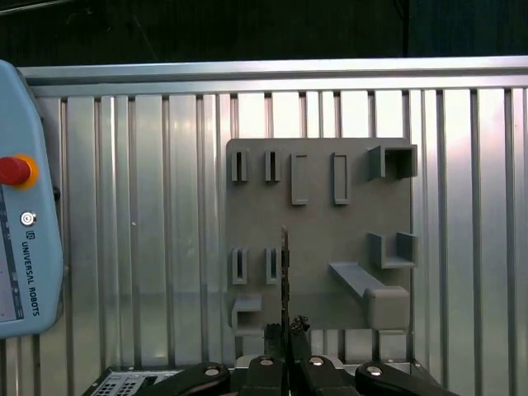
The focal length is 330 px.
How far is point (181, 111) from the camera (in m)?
0.375
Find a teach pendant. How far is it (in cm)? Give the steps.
Location: (25, 232)
Opposite edges: (32, 96), (32, 334)
Span in the image = 334 - 96 = 238 px
Actual span: about 25.5 cm
Depth = focal length * actual span / span in the image = 330 * 25.5 / 238 = 35.4 cm
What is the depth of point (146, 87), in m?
0.375
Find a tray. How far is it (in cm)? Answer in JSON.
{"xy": [317, 240], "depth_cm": 37.0}
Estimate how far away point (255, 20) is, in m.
1.160
